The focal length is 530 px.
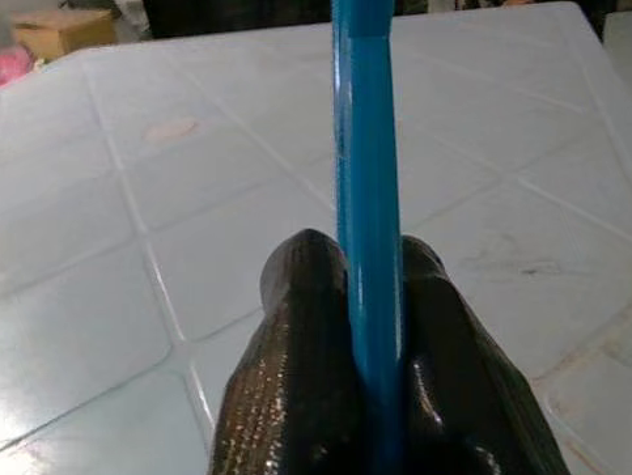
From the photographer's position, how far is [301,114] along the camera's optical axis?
0.469 m

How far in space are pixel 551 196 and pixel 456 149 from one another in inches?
3.31

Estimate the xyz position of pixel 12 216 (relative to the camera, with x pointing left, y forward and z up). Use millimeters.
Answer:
(216, 374, 15)

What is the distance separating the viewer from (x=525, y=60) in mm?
519

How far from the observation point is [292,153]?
1.316ft

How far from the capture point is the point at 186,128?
1.567 feet

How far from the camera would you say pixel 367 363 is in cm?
6.3

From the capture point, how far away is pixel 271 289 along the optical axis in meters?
0.079

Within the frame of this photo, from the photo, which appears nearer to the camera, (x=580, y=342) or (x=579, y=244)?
(x=580, y=342)

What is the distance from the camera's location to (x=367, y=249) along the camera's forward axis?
6.7 centimetres

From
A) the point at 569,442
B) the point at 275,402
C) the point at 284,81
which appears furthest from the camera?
the point at 284,81

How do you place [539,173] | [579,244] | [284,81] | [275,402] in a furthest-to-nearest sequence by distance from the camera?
[284,81], [539,173], [579,244], [275,402]

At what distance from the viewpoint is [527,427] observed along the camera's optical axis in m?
0.060

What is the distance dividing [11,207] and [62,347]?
0.614ft

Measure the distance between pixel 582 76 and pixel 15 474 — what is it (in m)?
0.495

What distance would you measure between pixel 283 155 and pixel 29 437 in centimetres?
25.4

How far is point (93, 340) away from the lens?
25.1cm

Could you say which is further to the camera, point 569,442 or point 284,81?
point 284,81

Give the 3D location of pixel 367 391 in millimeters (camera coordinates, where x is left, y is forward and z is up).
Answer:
(-6, 63, -18)

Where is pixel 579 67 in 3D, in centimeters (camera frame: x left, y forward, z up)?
(-23.9, 48.8, 15.5)

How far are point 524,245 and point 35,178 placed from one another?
14.57 inches

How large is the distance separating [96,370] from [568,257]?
22.9 cm

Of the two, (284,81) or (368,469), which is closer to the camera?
(368,469)
